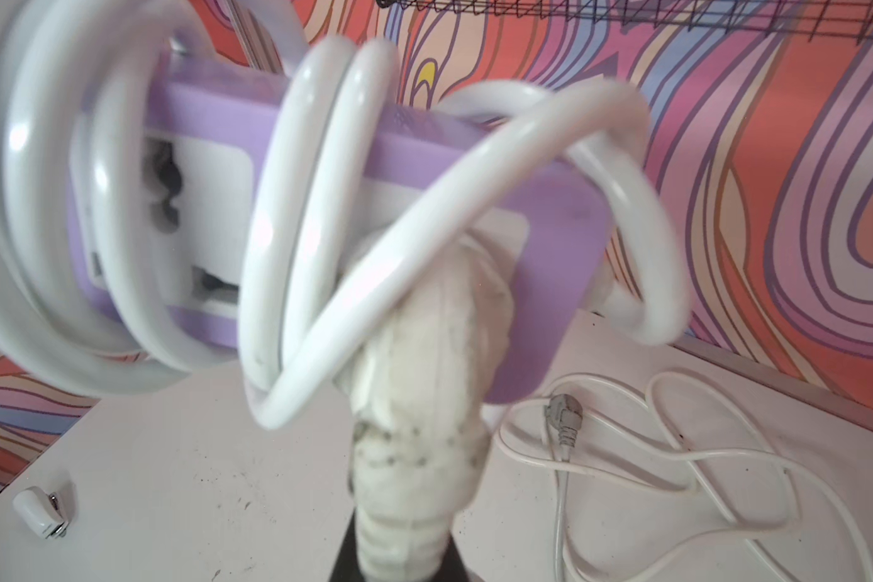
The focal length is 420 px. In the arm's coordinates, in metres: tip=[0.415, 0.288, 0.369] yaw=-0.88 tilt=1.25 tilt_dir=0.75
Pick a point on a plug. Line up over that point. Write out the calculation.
Plug: at (562, 410)
Spot straight below the gripper: (396, 523)
Gap right in the image: about 0.118 m
Gap up in the image: about 0.192 m
Image right, in the arm's axes = (cos(yaw), sin(yaw)) = (cos(-0.88), sin(-0.88)) = (0.637, -0.771)
Image up, in the arm's axes = (-sin(yaw), cos(yaw)) = (0.771, 0.637)
Move = gap right * image right + gap up * image up = 0.118 * (0.637, -0.771) + 0.192 * (0.771, 0.637) = (0.223, 0.031) m
Goal = tip + move = (0.415, 0.288) + (0.223, 0.031) = (0.638, 0.319) m
Length of the move = sqrt(0.223^2 + 0.031^2) = 0.225 m
Lined up to begin with (within 0.02 m)? 0.225 >= 0.02, so no
